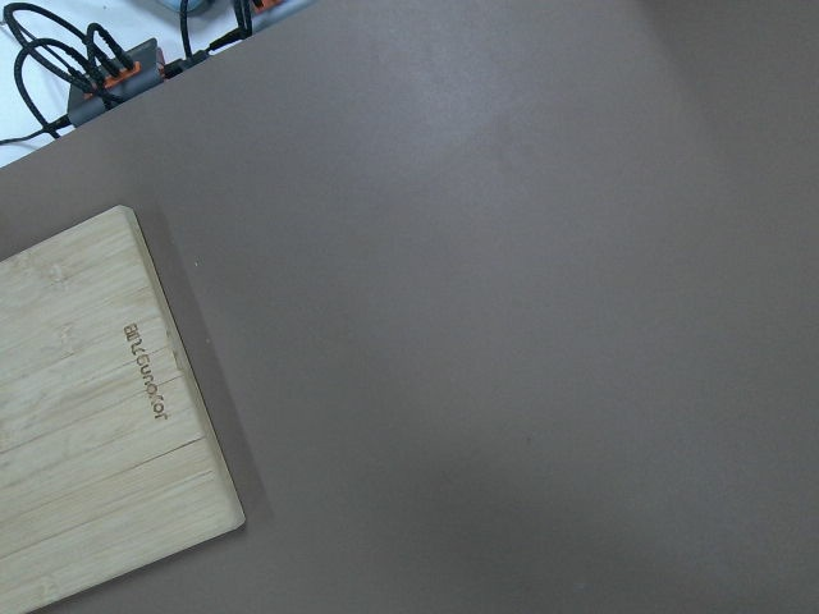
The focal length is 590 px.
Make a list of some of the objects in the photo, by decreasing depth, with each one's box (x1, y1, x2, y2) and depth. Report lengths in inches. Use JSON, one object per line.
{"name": "black cable", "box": [207, 28, 242, 51], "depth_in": 19.5}
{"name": "black cable", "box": [86, 22, 136, 70], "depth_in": 18.7}
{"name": "black cable", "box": [86, 23, 120, 77], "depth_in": 18.4}
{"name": "black cable", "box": [14, 38, 123, 138], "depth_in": 18.2}
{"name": "wooden cutting board", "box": [0, 207, 244, 614], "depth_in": 15.9}

